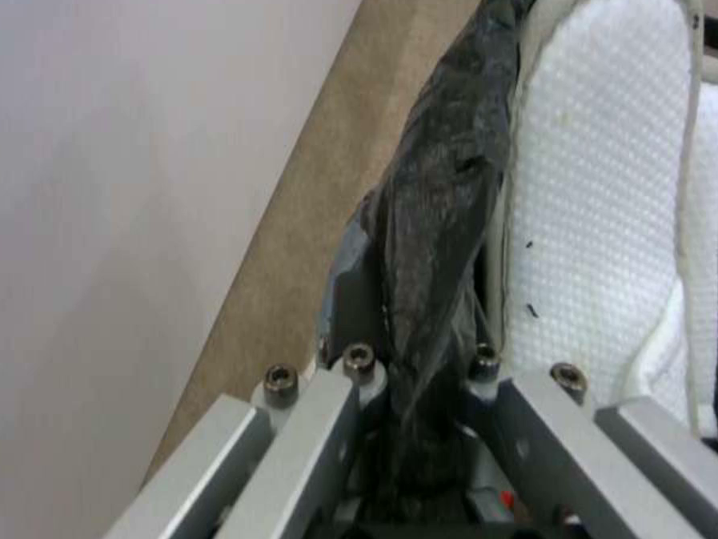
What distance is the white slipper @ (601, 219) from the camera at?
13.4 cm
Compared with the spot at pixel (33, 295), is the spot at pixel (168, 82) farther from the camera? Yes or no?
Yes
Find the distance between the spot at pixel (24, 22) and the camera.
20.6 cm
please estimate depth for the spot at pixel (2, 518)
29.6 cm
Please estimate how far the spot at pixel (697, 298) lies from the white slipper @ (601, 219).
6.1 cm
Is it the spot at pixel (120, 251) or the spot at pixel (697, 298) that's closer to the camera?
The spot at pixel (697, 298)
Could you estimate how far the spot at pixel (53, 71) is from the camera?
22.7 cm
